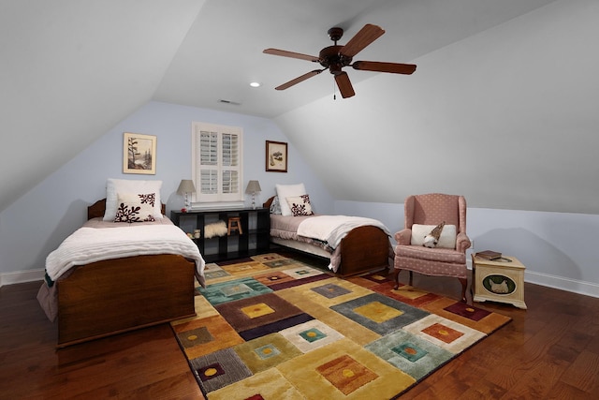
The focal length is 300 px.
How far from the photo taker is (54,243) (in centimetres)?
377

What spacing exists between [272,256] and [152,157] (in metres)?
2.36

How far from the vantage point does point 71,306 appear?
211 cm

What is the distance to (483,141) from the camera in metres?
3.33

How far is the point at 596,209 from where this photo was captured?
3.19 m

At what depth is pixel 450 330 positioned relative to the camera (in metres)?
2.39

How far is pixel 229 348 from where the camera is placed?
6.91ft

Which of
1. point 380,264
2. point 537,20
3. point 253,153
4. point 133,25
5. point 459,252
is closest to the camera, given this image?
point 133,25

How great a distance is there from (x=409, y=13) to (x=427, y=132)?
1736mm

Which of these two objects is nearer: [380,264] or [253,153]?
[380,264]

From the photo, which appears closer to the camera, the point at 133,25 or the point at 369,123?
the point at 133,25

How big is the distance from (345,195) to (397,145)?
204 cm

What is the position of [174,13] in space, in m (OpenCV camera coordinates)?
(-0.84, -1.25, 2.01)

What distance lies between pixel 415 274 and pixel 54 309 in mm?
3805

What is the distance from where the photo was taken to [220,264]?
14.3 ft

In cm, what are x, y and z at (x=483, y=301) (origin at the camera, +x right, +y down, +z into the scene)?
(183, 101, 298)

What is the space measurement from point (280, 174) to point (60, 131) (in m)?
3.58

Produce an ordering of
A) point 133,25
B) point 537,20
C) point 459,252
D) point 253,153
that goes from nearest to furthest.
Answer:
point 133,25, point 537,20, point 459,252, point 253,153

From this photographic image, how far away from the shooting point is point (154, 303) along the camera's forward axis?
241 centimetres

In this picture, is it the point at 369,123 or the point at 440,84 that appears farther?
the point at 369,123

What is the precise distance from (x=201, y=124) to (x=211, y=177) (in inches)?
34.1

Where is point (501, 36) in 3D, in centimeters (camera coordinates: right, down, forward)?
(162, -132, 241)

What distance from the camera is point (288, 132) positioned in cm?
560
